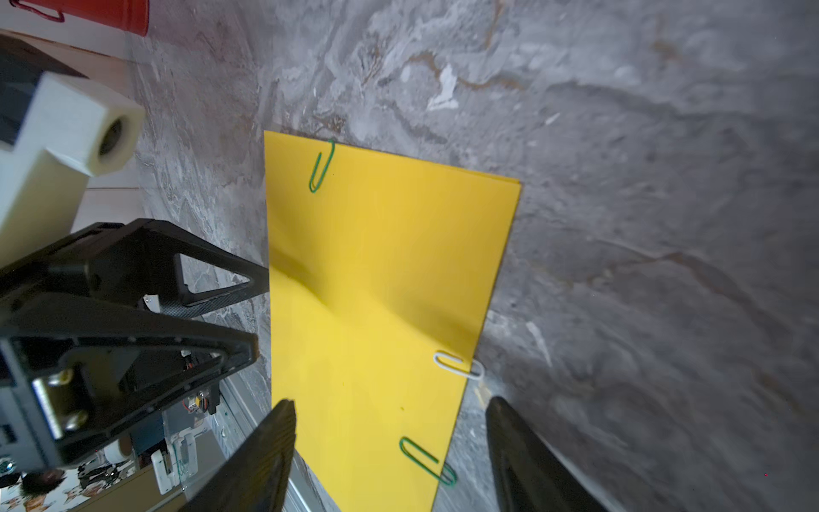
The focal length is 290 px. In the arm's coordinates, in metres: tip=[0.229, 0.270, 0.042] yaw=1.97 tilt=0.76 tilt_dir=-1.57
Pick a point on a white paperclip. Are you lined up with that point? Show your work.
White paperclip: pixel (458, 365)
Going straight down, the gripper lands at: (444, 373)
Offset right in the picture ≈ 0.006 m
Offset up in the picture ≈ 0.005 m
Picture right, in the arm's axes = (cos(yaw), sin(yaw)) = (cos(1.97), sin(1.97)) = (-0.389, 0.921)
Picture up, in the arm's axes = (-sin(yaw), cos(yaw)) = (-0.921, -0.389)
Move = offset right × picture right + offset up × picture up = 0.006 × (-0.389, 0.921) + 0.005 × (-0.921, -0.389) = (-0.007, 0.004) m
Goal = tip + move = (0.229, 0.270) + (-0.007, 0.004) = (0.222, 0.274) m
Length of the move = √((-0.007)² + 0.004²) = 0.008 m
Lined up (within 0.02 m)? 0.008 < 0.02, so yes
